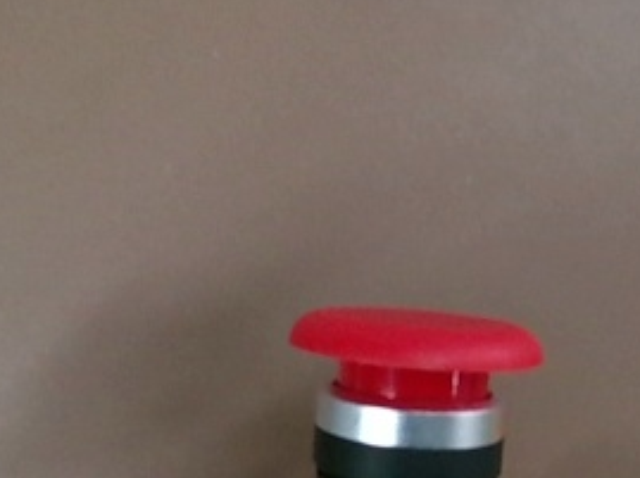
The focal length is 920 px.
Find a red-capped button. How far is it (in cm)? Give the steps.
Location: (405, 357)
Opposite edges: (306, 351), (532, 367)
Span in pixels = √((532 − 306)² + (367 − 351)²) = 227 px
Physical span ≈ 3.3 cm
Distance from the camera = focal length × physical span / span in pixels = 920 × 3.3 / 227 = 13.4 cm
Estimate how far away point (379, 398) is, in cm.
13.4
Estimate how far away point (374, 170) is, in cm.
43.0
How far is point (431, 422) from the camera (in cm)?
13.1
